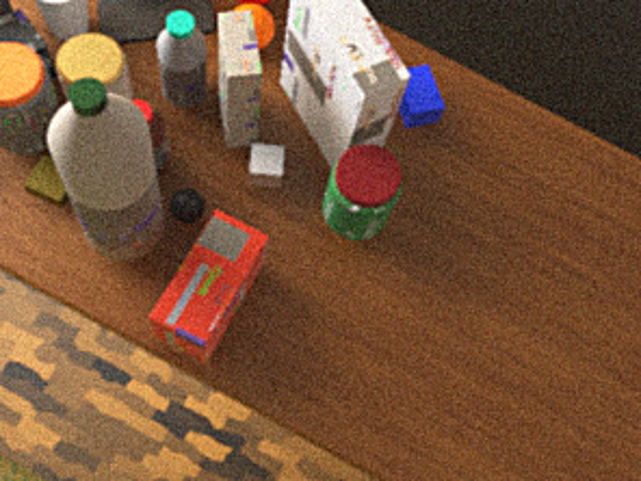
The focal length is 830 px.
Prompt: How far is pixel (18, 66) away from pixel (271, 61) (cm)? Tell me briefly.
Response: Roughly 31.9 cm.

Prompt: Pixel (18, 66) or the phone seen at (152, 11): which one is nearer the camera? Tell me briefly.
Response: pixel (18, 66)

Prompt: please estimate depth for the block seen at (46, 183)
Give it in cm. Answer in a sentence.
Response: It's roughly 97.2 cm from the lens.

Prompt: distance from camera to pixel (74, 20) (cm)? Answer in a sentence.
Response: The depth is 101.9 cm.

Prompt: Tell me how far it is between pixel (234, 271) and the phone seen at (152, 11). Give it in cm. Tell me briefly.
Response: Roughly 40.0 cm in a straight line.

